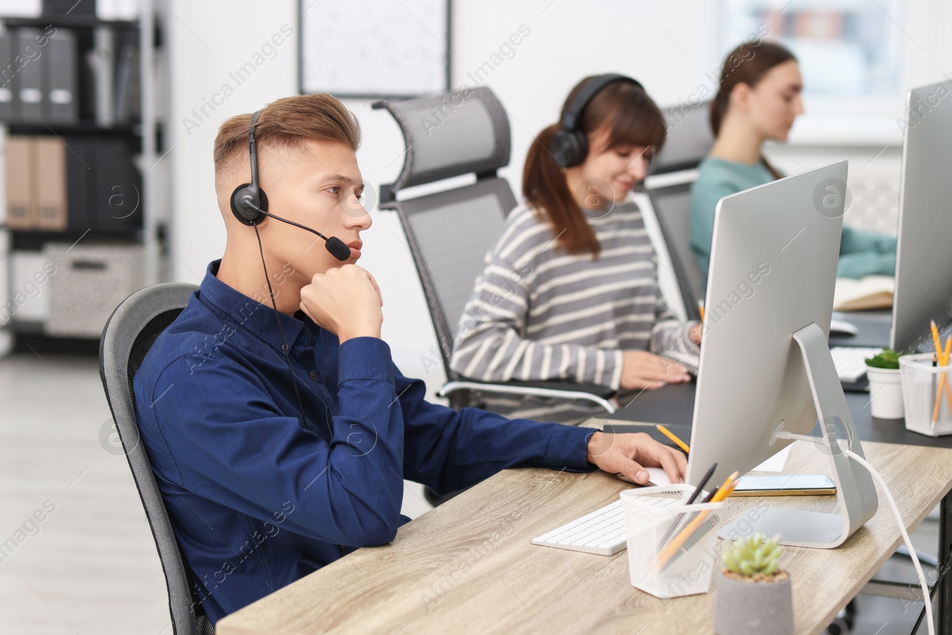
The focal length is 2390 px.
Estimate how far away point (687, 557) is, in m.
2.54
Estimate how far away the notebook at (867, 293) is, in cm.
368.0
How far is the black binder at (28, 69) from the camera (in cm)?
594.4
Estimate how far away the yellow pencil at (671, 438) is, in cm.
282.2
